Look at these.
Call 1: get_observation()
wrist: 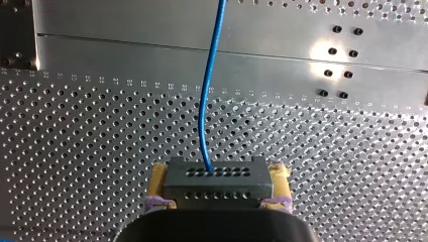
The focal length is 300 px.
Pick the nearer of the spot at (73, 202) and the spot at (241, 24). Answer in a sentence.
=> I'd say the spot at (241, 24).
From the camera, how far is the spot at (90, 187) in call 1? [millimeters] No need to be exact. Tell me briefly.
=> Looks like 495 millimeters.
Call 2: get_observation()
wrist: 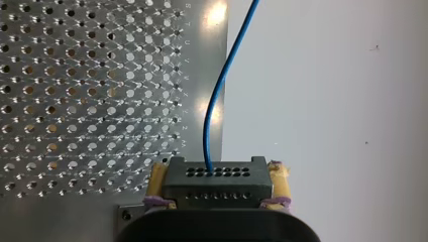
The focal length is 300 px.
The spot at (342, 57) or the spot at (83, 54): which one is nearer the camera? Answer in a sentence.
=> The spot at (83, 54) is closer to the camera.
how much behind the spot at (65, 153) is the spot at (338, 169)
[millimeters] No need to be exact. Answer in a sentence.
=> The spot at (338, 169) is 877 millimeters farther back.
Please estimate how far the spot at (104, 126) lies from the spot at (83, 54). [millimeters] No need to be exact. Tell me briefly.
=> About 80 millimeters.
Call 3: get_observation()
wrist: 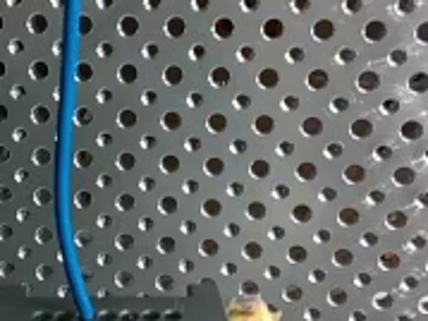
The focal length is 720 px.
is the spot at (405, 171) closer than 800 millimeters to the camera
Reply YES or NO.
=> YES.
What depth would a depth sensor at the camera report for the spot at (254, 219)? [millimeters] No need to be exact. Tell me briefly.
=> Roughly 334 millimeters.
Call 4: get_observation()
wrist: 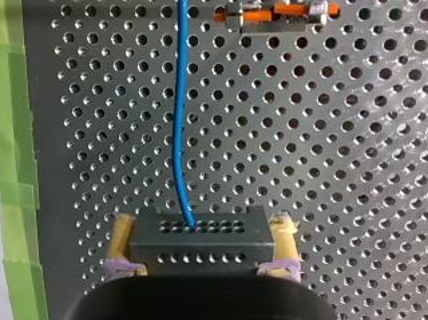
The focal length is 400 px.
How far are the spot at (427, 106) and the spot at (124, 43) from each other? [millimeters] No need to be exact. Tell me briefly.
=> Around 229 millimeters.
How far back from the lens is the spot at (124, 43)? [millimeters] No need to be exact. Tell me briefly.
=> Roughly 312 millimeters.
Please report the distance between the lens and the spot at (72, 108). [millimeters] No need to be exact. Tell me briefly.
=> Looks like 336 millimeters.
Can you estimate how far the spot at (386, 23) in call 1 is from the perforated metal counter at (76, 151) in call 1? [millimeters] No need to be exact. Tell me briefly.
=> Around 493 millimeters, point to point.
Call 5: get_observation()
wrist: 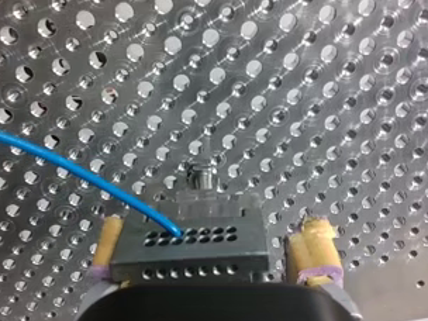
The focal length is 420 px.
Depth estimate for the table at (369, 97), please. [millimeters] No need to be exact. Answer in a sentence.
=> Its depth is about 234 millimeters.
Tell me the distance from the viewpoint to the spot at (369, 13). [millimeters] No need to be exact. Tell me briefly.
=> Depth: 214 millimeters.
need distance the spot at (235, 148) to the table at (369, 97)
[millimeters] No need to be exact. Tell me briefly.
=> Just about 78 millimeters.
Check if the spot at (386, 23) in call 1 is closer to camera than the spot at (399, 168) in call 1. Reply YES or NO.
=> YES.
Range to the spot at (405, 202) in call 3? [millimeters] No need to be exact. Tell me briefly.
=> Depth: 328 millimeters.
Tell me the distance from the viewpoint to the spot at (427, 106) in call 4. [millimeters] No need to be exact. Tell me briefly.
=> Somewhere near 298 millimeters.
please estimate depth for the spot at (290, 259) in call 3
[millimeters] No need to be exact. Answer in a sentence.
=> It's 340 millimeters away.
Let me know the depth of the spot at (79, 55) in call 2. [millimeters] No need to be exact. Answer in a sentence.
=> It's about 320 millimeters away.
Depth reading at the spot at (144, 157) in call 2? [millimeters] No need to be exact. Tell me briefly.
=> Somewhere near 355 millimeters.
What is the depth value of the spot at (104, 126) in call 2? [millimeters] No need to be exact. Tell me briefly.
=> Depth: 337 millimeters.
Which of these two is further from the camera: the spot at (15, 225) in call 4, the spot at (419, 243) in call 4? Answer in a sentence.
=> My answer is the spot at (15, 225) in call 4.
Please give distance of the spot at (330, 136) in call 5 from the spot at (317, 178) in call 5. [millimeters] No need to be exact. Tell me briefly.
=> Roughly 28 millimeters in a straight line.
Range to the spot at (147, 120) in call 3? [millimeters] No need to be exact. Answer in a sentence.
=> The depth is 319 millimeters.
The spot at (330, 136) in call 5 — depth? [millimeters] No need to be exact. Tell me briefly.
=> About 244 millimeters.
